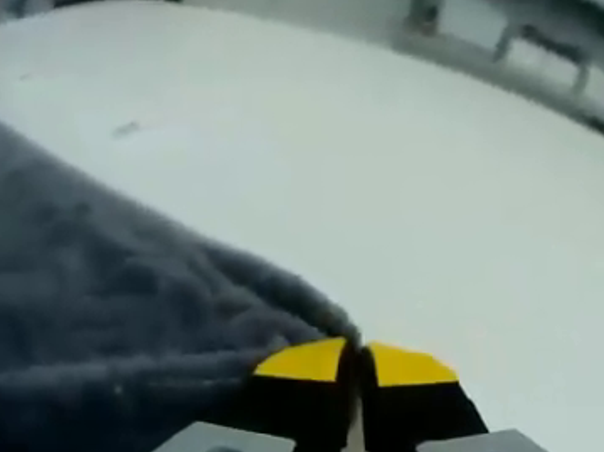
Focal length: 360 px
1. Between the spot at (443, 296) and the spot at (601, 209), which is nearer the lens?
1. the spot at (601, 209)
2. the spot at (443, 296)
2
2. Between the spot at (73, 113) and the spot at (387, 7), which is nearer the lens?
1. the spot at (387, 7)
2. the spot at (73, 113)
2
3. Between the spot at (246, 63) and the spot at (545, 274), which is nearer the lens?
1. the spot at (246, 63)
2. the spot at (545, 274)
2
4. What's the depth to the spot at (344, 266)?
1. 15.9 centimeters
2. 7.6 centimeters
1
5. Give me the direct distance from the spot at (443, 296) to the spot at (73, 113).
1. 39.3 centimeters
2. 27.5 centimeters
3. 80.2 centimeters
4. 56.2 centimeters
2
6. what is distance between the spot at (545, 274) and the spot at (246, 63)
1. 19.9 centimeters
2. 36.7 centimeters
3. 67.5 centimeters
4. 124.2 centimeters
2
